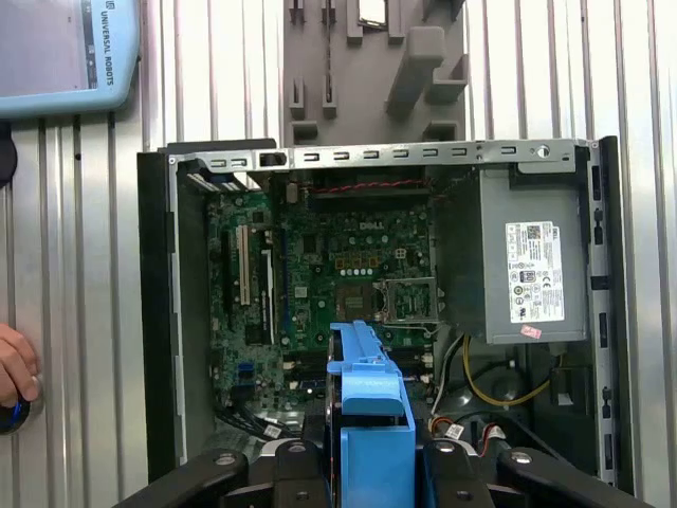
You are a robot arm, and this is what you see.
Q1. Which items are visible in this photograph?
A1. An open computer case with a motherboard, a power supply and cables, a blue plastic part, gripper fingers, a teach pendant, a grey fixture and part of a hand are visible.

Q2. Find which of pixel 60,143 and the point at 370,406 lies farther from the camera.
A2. Pixel 60,143

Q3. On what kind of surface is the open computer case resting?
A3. A grooved metal table

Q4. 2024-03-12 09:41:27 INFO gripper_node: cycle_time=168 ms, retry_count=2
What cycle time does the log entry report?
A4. 168 ms

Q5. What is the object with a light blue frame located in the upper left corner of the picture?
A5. A robot teach pendant

